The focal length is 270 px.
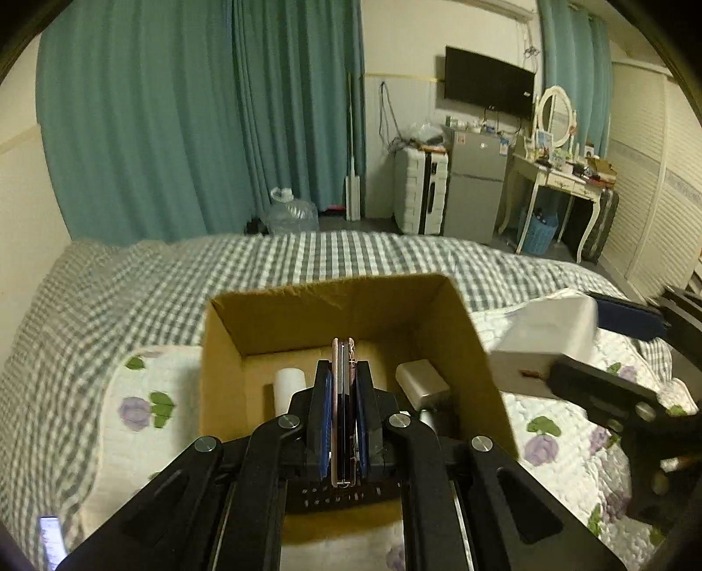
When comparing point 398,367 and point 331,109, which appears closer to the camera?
point 398,367

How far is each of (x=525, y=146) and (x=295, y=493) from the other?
84.55 inches

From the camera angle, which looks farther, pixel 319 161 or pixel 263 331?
pixel 319 161

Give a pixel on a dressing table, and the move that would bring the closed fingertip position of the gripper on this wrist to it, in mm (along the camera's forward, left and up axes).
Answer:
[557,175], offset (1062, -1421, 847)

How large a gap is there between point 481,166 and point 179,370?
5.895 feet

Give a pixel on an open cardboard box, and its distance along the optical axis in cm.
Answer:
[324, 308], 24.4 cm

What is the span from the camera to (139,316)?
0.313m

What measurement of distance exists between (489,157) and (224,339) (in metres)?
1.777

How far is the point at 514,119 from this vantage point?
1362 mm

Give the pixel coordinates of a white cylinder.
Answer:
[288,387]

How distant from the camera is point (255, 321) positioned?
0.777 feet

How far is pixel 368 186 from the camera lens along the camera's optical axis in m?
1.941

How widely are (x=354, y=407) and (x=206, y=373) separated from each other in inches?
4.89

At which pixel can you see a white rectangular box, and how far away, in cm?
[549,333], 8.7 cm

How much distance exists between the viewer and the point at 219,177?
1454 millimetres

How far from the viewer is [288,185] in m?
2.011

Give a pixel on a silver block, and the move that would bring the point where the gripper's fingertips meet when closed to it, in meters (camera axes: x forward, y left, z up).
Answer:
(420, 382), offset (0.120, -0.080, -0.046)

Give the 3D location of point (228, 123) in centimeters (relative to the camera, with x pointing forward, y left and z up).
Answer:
(144.3, 76.8, 121.0)

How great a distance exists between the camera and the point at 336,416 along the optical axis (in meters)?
0.093

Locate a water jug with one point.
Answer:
[292, 213]

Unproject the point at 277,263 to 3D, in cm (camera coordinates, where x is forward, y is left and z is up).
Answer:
(40.6, 9.6, 5.6)

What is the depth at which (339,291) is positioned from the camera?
0.233m

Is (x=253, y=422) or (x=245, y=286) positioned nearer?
(x=253, y=422)
